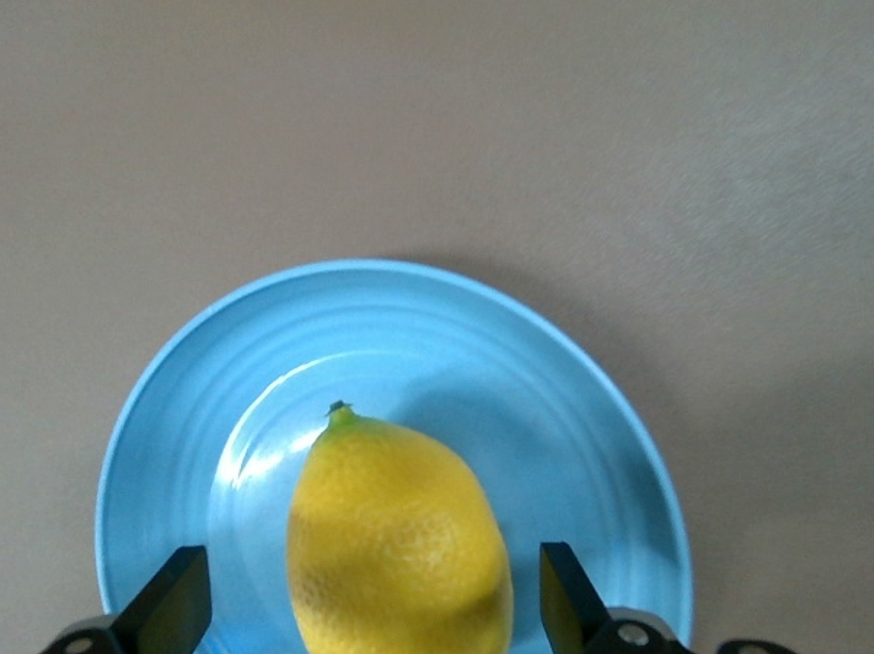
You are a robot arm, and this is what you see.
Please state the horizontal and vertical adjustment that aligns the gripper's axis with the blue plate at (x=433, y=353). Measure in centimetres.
You point straight at the blue plate at (x=433, y=353) after moving 2 cm right and 6 cm up.
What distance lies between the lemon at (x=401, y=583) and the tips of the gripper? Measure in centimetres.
Measured from the fingertips, the lemon at (x=401, y=583) is 3 cm away.
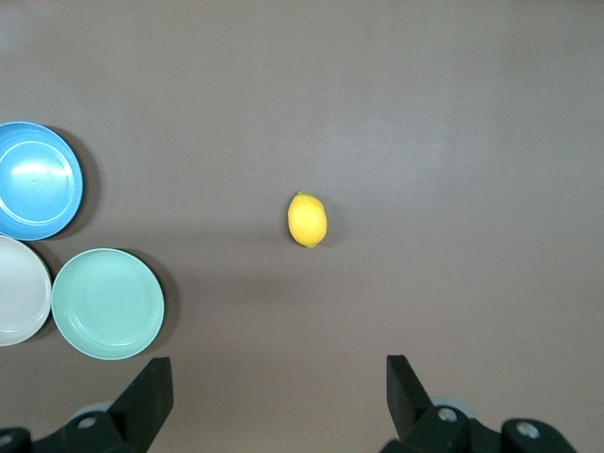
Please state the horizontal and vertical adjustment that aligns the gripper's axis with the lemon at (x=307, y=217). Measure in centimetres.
You point straight at the lemon at (x=307, y=217) after moving 2 cm right and 3 cm up.
